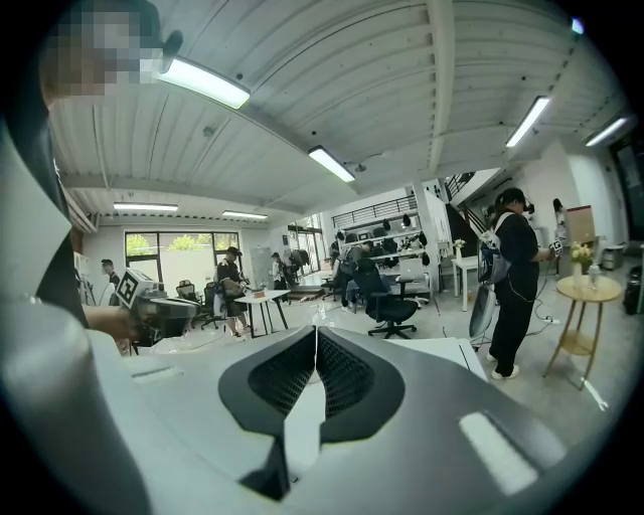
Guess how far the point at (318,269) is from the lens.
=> Around 5.71 m
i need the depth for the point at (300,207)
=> Around 4.68 m
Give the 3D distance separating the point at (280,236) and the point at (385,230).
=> Around 3.74 m
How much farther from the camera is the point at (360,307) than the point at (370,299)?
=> Around 1.22 m
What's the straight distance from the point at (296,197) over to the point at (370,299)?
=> Around 3.19 m
